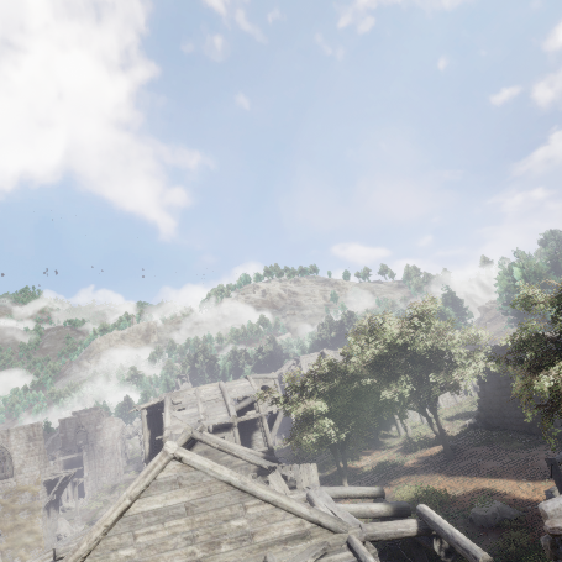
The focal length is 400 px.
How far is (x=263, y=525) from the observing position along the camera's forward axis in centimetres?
1073

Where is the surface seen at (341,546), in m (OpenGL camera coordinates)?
(1.53, -7.12, -10.72)

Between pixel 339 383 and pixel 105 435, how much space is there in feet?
159

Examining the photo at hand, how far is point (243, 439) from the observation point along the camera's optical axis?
31878mm

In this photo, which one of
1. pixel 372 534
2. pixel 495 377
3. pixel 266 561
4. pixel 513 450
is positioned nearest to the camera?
pixel 266 561

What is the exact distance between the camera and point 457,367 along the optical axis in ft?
67.3

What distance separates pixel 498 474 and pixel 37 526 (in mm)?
35772

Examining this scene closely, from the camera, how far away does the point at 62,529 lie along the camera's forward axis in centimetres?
3618

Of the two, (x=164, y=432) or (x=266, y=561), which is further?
(x=164, y=432)

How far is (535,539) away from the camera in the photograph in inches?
531

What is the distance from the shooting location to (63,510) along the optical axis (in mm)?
45719

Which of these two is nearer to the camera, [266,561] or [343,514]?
[266,561]

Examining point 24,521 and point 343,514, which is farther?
point 24,521

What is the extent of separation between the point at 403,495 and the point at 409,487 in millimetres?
1062

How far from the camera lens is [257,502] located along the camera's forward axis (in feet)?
35.6

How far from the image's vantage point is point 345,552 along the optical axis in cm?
1045

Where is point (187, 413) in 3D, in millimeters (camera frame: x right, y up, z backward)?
(-7171, -10064, -28879)

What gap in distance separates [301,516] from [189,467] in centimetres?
335

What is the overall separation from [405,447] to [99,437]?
1831 inches

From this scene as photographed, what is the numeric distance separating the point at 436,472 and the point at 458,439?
19.4ft

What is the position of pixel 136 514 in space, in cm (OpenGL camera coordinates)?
(-394, -635, -1025)

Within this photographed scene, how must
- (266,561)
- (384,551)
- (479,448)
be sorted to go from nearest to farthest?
1. (266,561)
2. (384,551)
3. (479,448)

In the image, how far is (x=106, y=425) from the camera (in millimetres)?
57259
